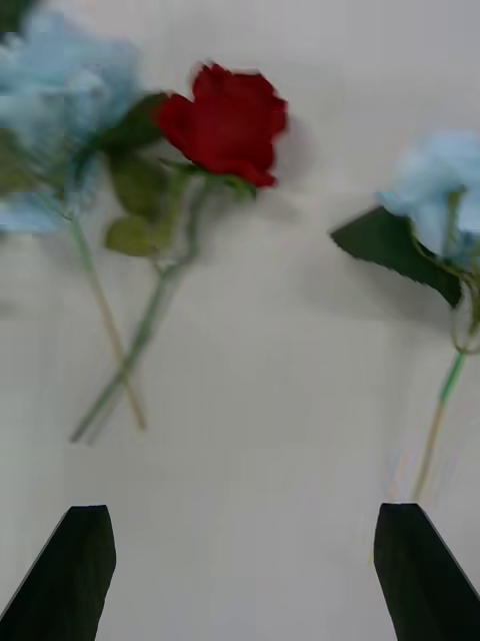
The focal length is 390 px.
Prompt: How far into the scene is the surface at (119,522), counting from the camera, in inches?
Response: 13.3 inches

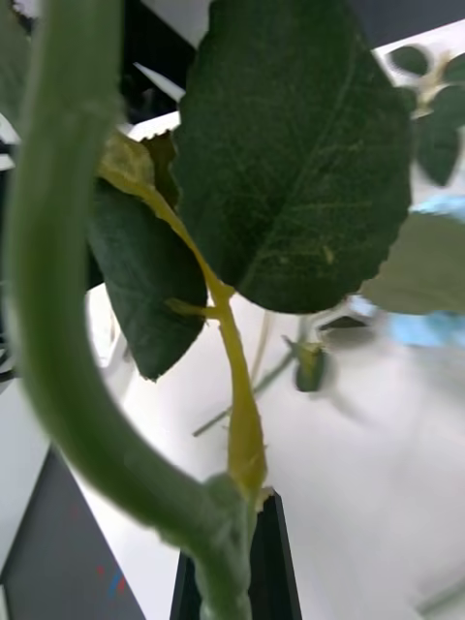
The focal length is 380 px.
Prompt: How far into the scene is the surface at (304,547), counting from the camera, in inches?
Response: 13.1 inches

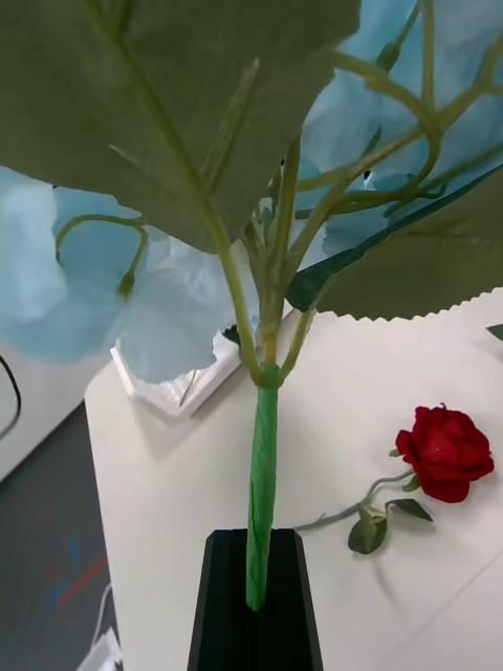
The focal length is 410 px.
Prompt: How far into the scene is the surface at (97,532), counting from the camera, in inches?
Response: 72.5 inches

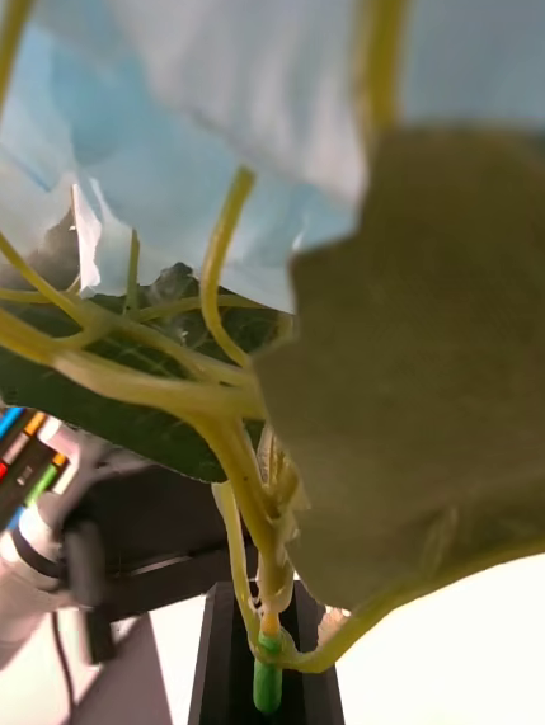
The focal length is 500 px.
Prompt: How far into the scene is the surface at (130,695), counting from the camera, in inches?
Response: 83.5 inches

